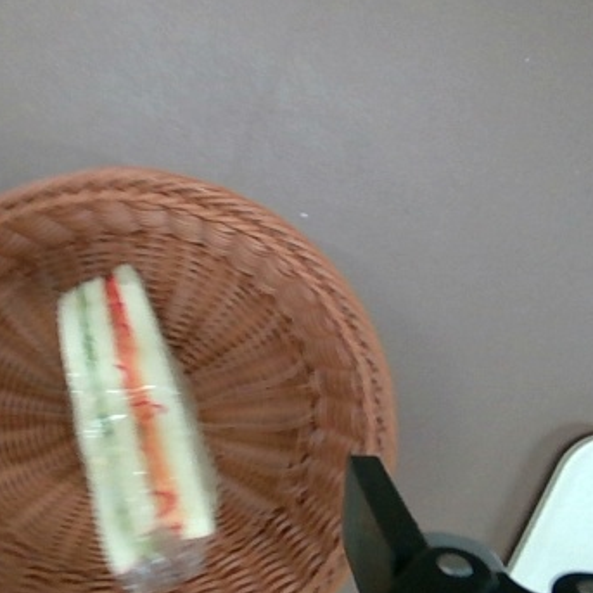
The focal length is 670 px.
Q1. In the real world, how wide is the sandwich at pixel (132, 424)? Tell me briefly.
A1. Something like 5.5 cm.

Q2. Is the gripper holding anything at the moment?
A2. No, the gripper doesn't appear to be holding anything.

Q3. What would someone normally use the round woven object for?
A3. It is normally used for holding or carrying things such as food.

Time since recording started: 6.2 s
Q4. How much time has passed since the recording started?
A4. 6.2 s

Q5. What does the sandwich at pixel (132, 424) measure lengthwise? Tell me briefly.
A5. Roughly 15.6 cm.

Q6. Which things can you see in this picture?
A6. A wicker basket, a wrapped sandwich, a black gripper part, a white object and a grey surface

